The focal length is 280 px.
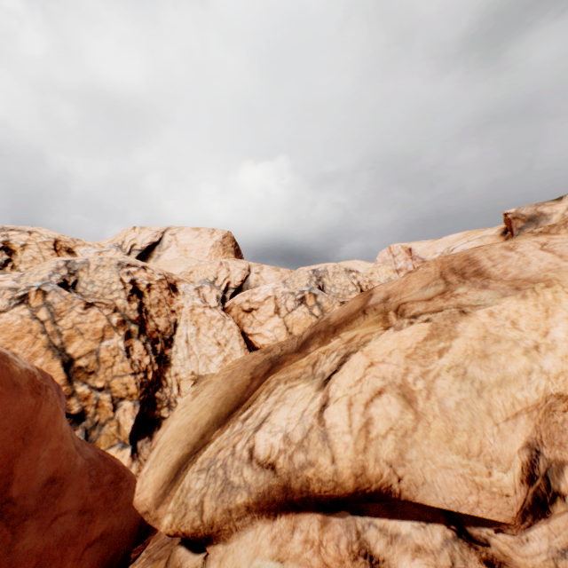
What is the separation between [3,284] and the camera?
23797 mm

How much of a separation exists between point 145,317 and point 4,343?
1005 centimetres

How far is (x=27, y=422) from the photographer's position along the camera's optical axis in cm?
649

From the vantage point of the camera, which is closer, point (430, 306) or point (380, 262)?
point (430, 306)

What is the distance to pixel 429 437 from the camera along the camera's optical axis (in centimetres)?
354

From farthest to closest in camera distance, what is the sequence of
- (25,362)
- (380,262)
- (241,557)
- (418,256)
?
(380,262) → (418,256) → (25,362) → (241,557)

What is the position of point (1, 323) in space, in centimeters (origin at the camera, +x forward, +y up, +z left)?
(2205, -307, 2194)

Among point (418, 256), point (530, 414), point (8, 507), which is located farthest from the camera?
point (418, 256)

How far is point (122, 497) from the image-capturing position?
358 inches

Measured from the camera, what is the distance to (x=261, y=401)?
22.2 feet

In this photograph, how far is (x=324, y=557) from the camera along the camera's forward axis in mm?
4156

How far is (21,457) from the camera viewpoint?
6258 mm

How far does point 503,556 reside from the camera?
11.7 feet

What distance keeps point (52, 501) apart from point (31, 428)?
74.3 inches

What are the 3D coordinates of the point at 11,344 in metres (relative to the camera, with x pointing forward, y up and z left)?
(21.98, -4.71, 21.06)

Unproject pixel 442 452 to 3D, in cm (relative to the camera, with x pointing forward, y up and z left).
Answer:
(348, -206, -194)

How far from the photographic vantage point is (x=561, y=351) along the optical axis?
392 centimetres

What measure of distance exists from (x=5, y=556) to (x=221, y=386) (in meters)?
4.88

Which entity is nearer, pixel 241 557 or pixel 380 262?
pixel 241 557

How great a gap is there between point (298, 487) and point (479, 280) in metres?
6.01

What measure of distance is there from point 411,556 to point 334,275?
38410 millimetres

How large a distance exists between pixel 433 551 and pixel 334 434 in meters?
1.83

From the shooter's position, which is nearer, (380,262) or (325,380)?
(325,380)
